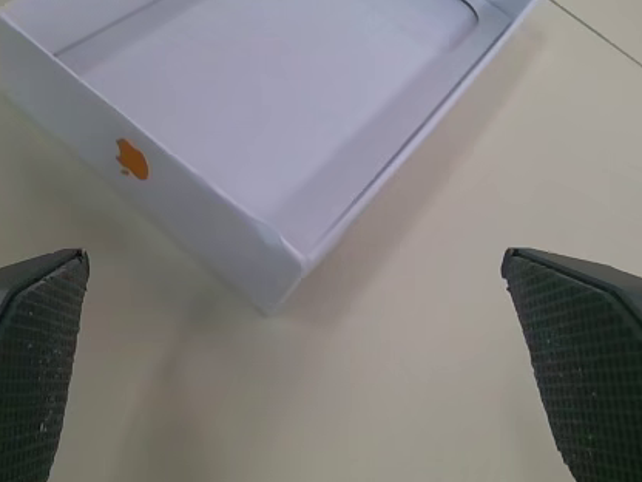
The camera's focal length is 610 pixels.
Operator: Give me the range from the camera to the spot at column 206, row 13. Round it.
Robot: Depth: 20 centimetres.
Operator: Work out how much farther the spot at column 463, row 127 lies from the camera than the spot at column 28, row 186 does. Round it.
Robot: 8 centimetres farther.
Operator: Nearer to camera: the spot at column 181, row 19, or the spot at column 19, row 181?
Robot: The spot at column 19, row 181 is nearer the lens.
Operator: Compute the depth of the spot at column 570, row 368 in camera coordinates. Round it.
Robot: Approximately 9 centimetres.
